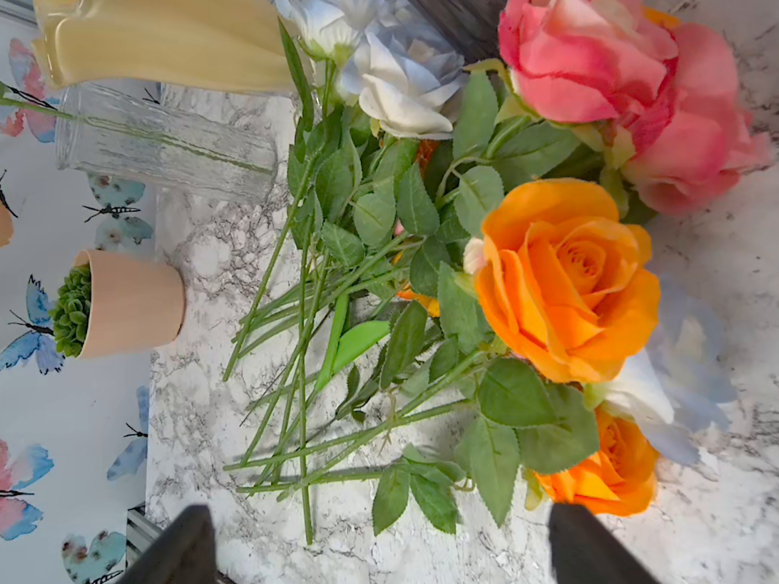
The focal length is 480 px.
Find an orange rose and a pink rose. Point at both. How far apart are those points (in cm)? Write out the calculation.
Orange rose: pixel (568, 292), depth ≈ 17.7 cm
Pink rose: pixel (583, 48), depth ≈ 19.0 cm
Difference in the image plane ≈ 9.0 cm
Depth difference = 19.0 − 17.7 = 1.3 cm
Straight-line distance = √(difference in the image plane² + depth difference²) = √(9.0² + 1.3²) = 9.1 cm
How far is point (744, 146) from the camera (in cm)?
19.2
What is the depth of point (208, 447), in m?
0.597
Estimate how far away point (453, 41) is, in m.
0.282
